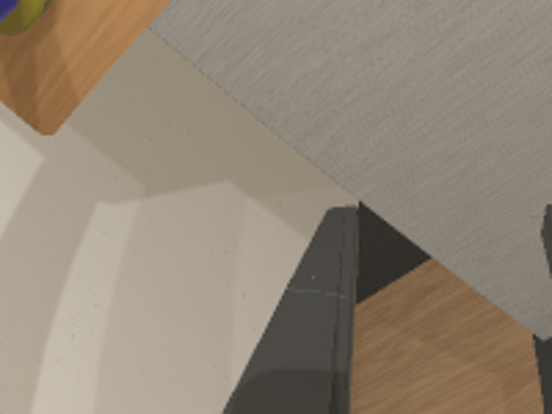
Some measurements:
Question: checking depth order, point <534, 277> or point <169, 95> nearer the camera?
Answer: point <534, 277>

Question: How far off is point <23, 42> from whoever took this picture? Use cm.
Answer: 49.0

Question: Compute the depth of point <244, 166> in camera coordinates. Use cm.
Answer: 101.7

Question: Would you say point <125, 365> is behind point <547, 95>, depth-wise, from the camera's view?
Answer: Yes.

Question: Depth reading at point <506, 4>? Use cm.
Answer: 40.4

Question: Measure point <244, 166> to point <534, 277>, straight line. Use cm.
Answer: 54.5

